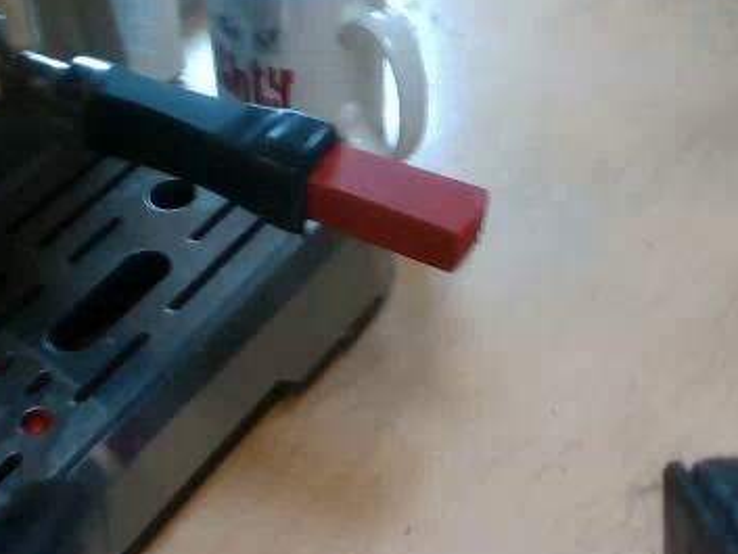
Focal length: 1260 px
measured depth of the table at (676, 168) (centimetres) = 58.5
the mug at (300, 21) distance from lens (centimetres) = 53.1
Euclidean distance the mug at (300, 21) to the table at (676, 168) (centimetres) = 18.7
